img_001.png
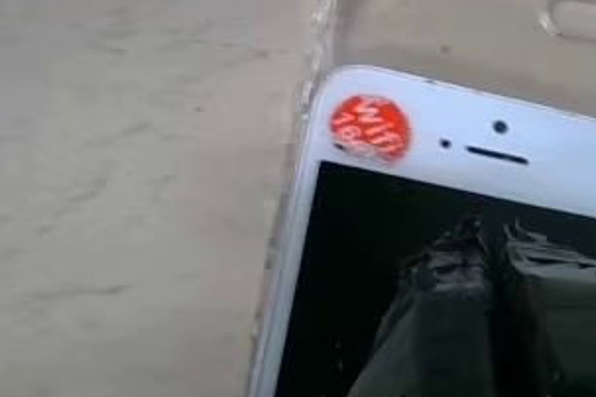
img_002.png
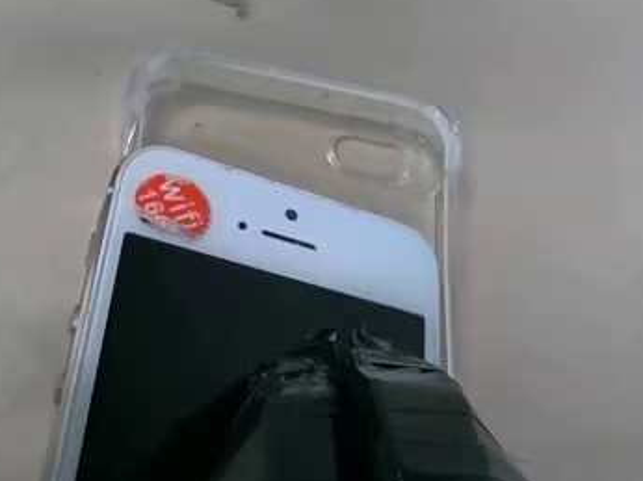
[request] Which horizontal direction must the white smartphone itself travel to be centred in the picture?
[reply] right
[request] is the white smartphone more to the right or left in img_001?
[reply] right
